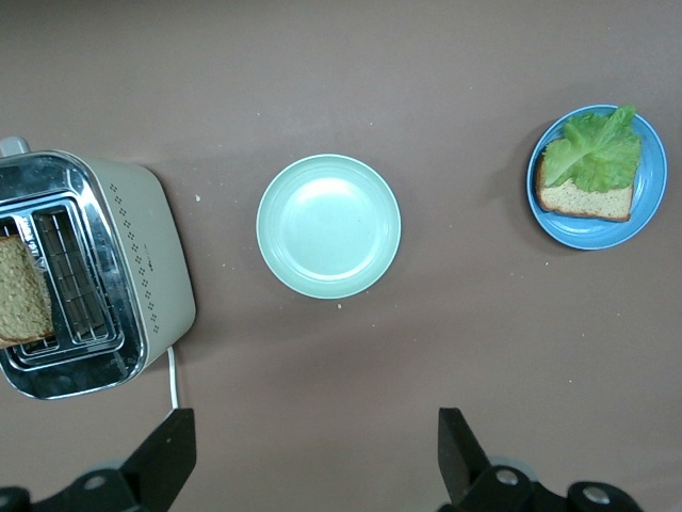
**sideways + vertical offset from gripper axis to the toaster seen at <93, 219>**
left 238 millimeters; up 82 millimeters

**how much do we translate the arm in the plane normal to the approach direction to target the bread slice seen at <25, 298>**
left 309 millimeters; up 3 millimeters

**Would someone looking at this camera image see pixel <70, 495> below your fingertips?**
yes

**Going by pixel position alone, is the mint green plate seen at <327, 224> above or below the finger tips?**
above

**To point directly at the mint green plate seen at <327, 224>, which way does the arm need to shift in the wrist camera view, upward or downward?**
up

